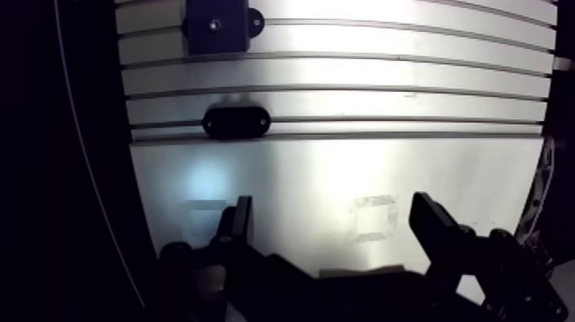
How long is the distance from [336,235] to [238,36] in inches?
15.26

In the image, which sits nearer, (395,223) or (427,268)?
(395,223)

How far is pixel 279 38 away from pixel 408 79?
0.212 metres

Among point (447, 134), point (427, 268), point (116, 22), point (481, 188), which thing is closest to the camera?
point (116, 22)

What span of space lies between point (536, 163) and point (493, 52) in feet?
0.878

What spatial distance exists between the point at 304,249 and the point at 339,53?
0.354 metres

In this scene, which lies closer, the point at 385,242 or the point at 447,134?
the point at 447,134

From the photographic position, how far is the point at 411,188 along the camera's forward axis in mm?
548

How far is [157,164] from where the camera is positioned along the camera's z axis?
52.1 cm

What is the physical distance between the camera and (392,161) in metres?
0.526

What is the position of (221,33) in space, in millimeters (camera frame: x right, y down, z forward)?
(-67, -163, 383)

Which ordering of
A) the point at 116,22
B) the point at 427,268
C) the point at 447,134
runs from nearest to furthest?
the point at 116,22
the point at 447,134
the point at 427,268

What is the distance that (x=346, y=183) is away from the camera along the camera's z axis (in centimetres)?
54.2

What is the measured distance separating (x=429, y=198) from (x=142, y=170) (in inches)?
18.82

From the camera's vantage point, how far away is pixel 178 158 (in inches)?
20.35

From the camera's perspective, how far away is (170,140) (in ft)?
1.685

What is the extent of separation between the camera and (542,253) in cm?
163.5

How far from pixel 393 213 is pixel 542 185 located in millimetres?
374

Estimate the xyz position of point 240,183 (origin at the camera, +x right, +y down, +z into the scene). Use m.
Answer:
(-0.058, 0.032, 0.540)

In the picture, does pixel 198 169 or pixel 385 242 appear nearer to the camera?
pixel 198 169

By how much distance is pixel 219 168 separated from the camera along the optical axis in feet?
1.730

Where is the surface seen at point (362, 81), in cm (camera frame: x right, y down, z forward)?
(13.4, -12.6, 48.0)

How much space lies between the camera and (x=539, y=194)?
54.8 cm
